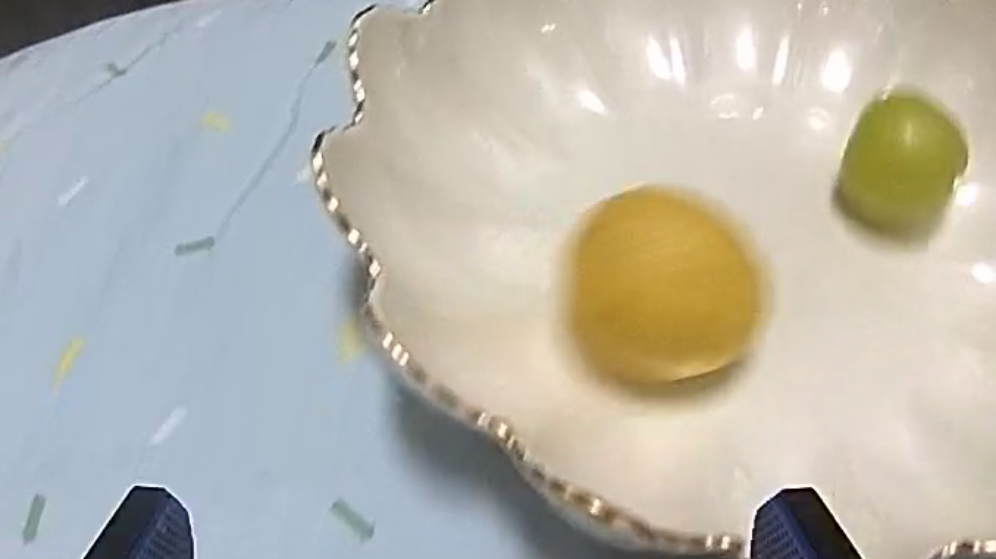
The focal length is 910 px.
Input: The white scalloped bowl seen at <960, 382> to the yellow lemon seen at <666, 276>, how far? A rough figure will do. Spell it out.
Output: five inches
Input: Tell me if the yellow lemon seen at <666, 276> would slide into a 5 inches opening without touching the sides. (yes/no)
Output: yes
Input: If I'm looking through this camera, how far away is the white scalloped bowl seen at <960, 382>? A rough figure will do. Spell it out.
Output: eleven inches
